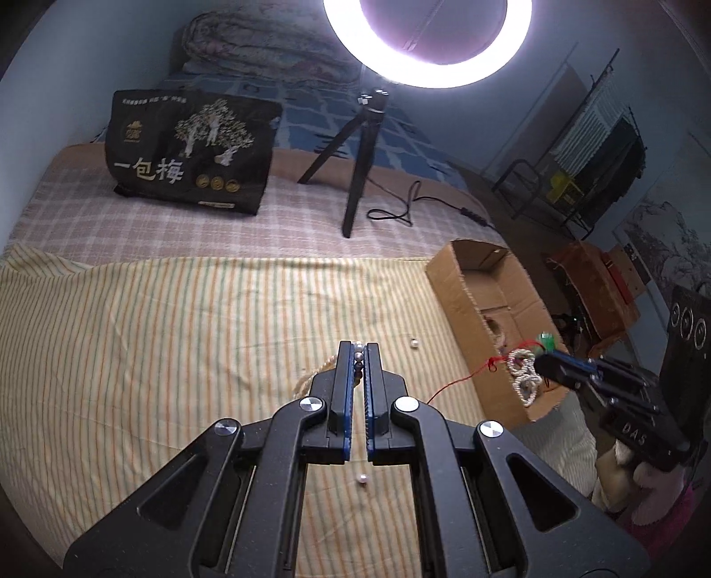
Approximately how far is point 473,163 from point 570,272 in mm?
1156

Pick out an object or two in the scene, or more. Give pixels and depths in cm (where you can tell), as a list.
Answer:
- yellow striped cloth [177, 333]: 21.2 cm
- cream beaded necklace strand [357, 355]

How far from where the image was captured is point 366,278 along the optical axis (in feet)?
1.11

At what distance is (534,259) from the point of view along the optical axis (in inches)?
58.62

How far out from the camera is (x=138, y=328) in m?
0.20

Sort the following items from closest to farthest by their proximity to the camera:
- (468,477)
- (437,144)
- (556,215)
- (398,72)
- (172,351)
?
(468,477)
(172,351)
(398,72)
(437,144)
(556,215)

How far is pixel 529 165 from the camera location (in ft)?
5.05

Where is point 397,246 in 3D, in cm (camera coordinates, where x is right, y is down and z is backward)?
(6.3, -5.1, -41.0)

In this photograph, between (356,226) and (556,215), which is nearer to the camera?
(356,226)

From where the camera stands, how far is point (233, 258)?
0.910 feet

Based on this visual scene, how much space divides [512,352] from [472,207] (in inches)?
16.39

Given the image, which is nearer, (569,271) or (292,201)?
(292,201)

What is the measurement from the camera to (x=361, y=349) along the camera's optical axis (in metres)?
0.12

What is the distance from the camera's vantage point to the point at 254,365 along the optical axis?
22.9 centimetres

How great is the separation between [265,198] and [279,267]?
12.9 centimetres

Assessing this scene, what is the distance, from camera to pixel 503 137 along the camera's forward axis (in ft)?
5.73

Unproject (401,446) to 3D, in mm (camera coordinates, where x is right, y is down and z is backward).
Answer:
(13, 47, -67)

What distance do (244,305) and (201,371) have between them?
81 mm
